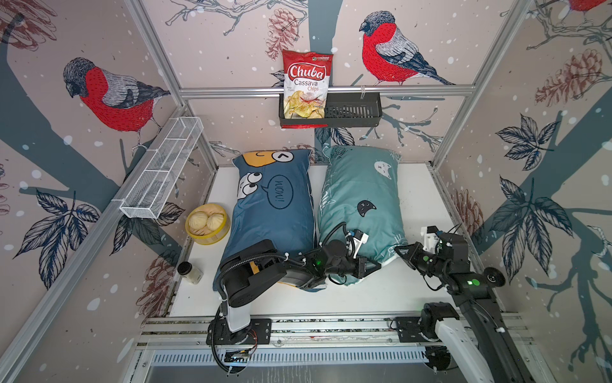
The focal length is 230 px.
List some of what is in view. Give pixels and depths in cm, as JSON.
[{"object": "blue cartoon pillow", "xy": [272, 201], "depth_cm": 90.1}, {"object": "small black-capped jar", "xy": [190, 274], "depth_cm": 78.8}, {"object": "red Chuba chips bag", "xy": [307, 75], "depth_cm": 84.5}, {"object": "white wire mesh basket", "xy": [147, 198], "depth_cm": 71.0}, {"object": "aluminium frame", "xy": [98, 231], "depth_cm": 57.9}, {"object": "yellow bowl", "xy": [208, 223], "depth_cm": 94.5}]
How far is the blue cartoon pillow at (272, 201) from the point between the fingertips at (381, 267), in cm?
45.5
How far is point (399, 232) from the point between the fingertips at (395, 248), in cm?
9.1
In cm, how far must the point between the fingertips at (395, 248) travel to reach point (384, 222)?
10.1
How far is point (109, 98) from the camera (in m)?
0.66
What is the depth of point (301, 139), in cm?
118.2
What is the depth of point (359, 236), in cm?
76.2
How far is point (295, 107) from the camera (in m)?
0.89
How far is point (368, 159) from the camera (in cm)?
105.9
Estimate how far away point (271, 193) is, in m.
0.93
